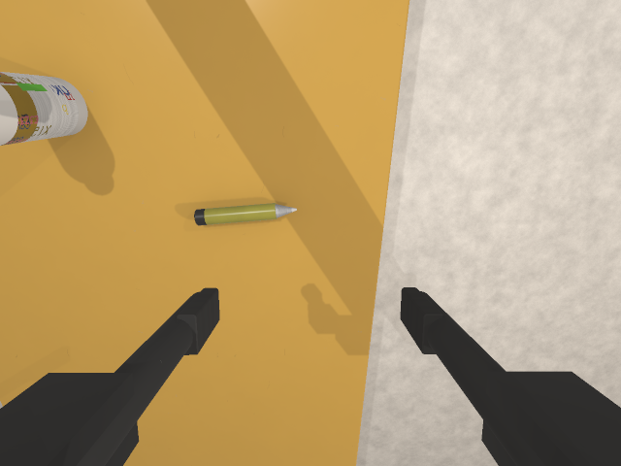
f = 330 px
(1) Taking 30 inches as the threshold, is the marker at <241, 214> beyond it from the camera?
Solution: No
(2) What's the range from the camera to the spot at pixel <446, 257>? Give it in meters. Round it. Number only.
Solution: 1.20
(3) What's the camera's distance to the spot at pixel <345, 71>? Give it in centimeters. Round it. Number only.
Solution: 33
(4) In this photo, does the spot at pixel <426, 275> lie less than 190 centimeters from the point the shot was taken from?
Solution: Yes
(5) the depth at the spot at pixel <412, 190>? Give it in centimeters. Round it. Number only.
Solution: 110
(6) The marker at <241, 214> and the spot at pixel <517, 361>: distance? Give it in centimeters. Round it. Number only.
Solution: 153
